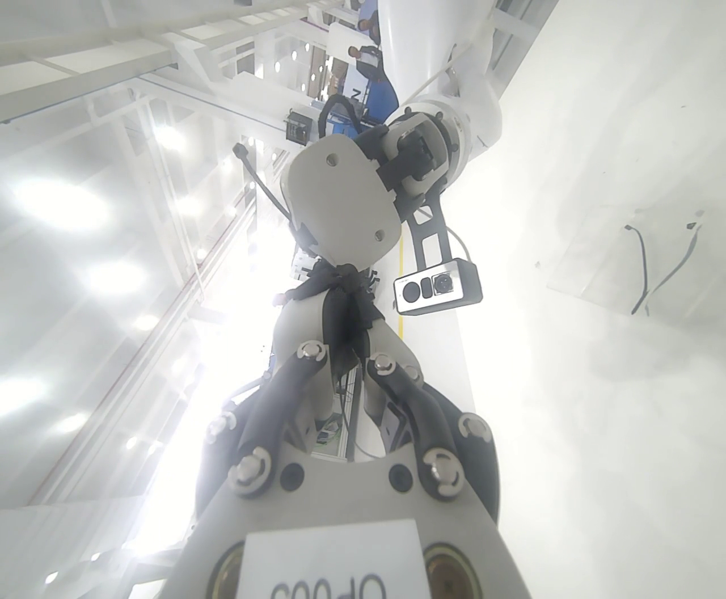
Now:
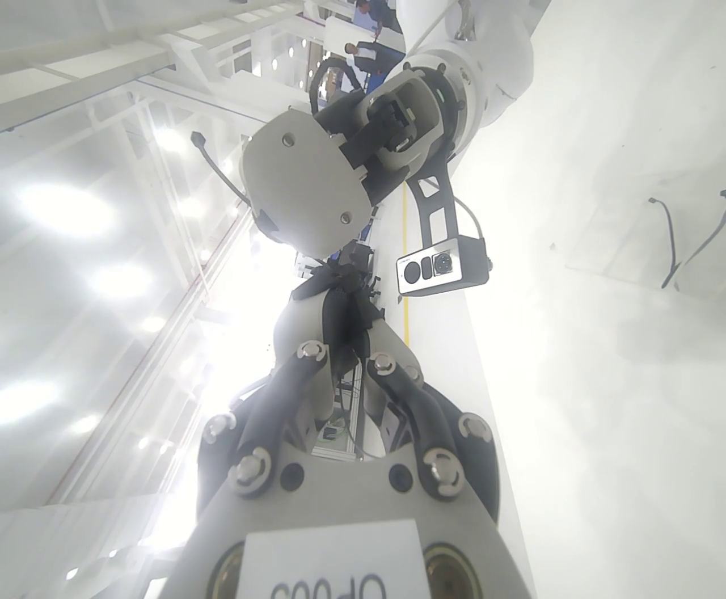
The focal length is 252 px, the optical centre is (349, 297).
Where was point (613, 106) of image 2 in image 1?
[596, 135]
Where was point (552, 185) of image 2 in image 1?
[538, 206]
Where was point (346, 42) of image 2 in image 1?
[349, 45]
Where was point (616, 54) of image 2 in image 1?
[600, 86]
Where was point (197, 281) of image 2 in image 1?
[192, 280]
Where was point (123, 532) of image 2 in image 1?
[107, 535]
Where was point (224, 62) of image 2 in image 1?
[227, 63]
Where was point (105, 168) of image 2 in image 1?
[102, 163]
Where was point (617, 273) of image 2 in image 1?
[594, 296]
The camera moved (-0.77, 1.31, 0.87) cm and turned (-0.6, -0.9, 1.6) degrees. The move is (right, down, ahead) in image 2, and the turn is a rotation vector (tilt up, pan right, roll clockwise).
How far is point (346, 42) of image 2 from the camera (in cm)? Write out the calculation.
Match in image 1: (349, 45)
Lens distortion: small
Without the rotation = (349, 45) rotated by (0.6, 0.9, -1.6) degrees = (346, 40)
Shift in y = 40 - 42 = -2 px, too small to triangulate
Depth ≈ 553.7 cm
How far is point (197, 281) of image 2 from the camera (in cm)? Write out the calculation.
Match in image 1: (192, 280)
Lens distortion: small
Without the rotation = (192, 280) rotated by (0.6, 0.9, -1.6) degrees = (197, 282)
Shift in y = 282 - 281 = 1 px, too small to triangulate
Depth ≈ 569.8 cm
